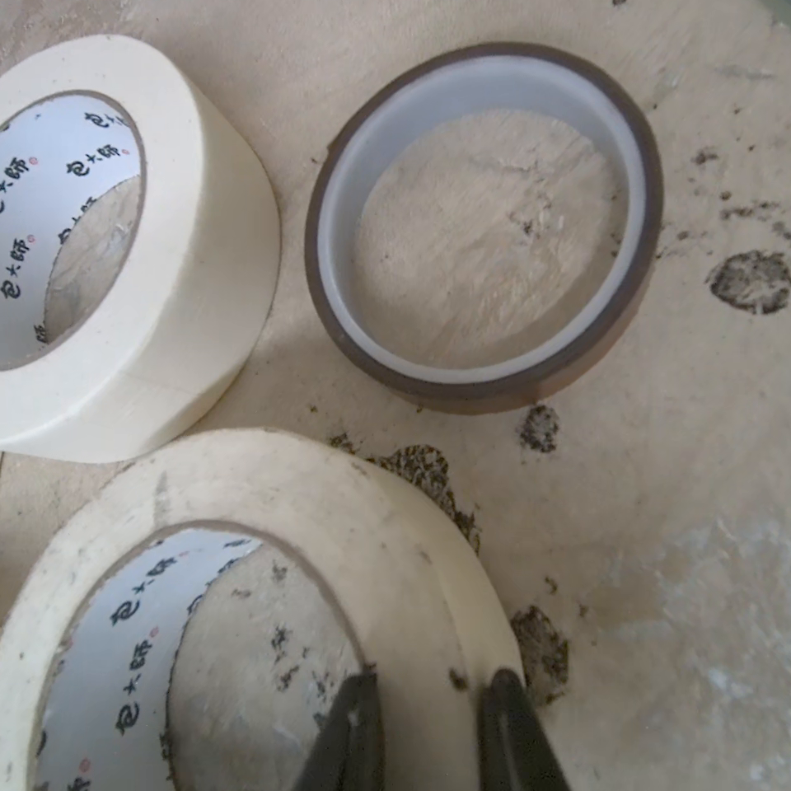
What left-right and up-down translation of the end effector aligns it with the tape roll at (92, 116), leaving depth alone? (Unit: inches) Answer in JSON. Use signs: + is left and up.
Answer:
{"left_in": 4.2, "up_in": 3.2}
What depth does the camera see the tape roll at (92, 116) at? (Unit: inches) Answer in JSON.
Answer:
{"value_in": 6.8}
